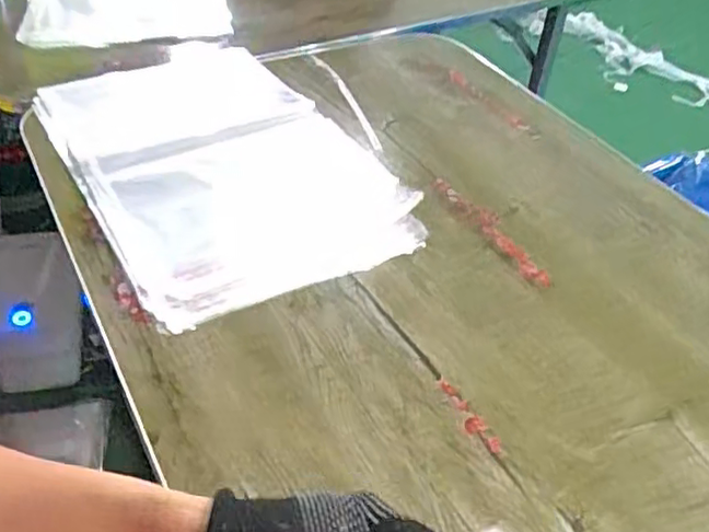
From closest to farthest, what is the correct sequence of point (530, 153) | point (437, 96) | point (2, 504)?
point (2, 504)
point (530, 153)
point (437, 96)

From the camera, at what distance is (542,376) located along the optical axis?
0.560 meters

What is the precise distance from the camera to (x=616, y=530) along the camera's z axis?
467mm

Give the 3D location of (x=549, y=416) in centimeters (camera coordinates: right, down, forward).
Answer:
(14.4, 11.2, 53.1)

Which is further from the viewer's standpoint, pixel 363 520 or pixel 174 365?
pixel 174 365

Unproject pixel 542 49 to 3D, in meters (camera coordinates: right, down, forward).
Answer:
(0.393, -0.454, 1.504)

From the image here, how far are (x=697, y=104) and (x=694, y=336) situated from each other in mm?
1636

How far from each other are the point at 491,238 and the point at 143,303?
32.8cm

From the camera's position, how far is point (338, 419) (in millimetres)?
508

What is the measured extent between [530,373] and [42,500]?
0.372 m

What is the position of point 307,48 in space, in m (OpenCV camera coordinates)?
(-0.063, -0.294, 0.947)

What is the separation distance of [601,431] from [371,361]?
0.577 ft

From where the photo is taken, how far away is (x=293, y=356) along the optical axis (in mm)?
544

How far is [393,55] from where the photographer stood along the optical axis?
93.0cm

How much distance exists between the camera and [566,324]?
2.015 feet

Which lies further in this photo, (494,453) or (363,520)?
(494,453)

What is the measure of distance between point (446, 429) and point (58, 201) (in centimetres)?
40.3

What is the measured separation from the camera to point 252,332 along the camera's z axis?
0.555m

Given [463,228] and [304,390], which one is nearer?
[304,390]

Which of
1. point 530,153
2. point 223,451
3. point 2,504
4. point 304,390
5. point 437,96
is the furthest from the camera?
point 437,96

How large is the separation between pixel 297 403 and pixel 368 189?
0.261 meters

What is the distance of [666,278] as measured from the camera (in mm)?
661

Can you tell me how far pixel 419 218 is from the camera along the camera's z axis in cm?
68.4
